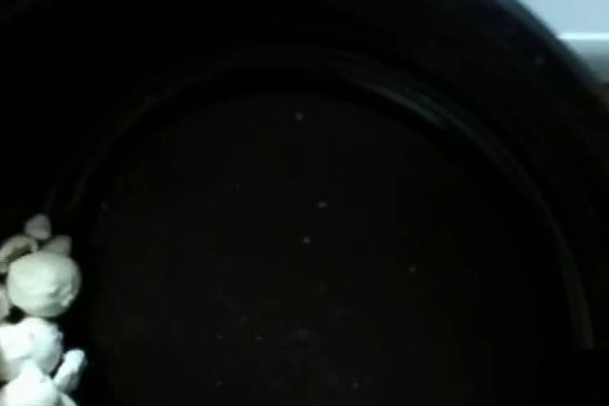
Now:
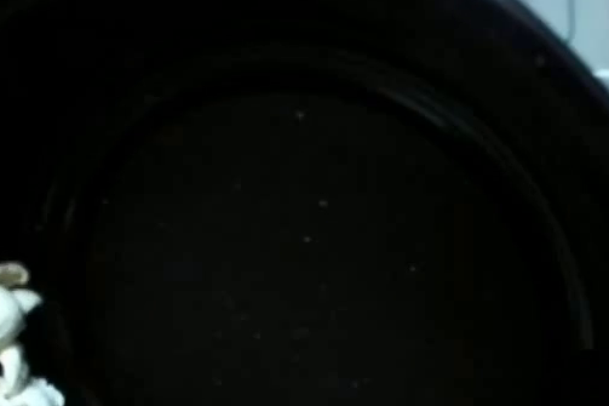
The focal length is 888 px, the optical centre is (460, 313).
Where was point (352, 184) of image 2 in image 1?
moved
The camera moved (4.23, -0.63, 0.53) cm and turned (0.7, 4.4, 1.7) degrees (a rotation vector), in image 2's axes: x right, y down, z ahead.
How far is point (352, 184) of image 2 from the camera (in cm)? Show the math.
Same point in image 1: it moved, so can't triangulate
Depth by eye ≈ 17.8 cm
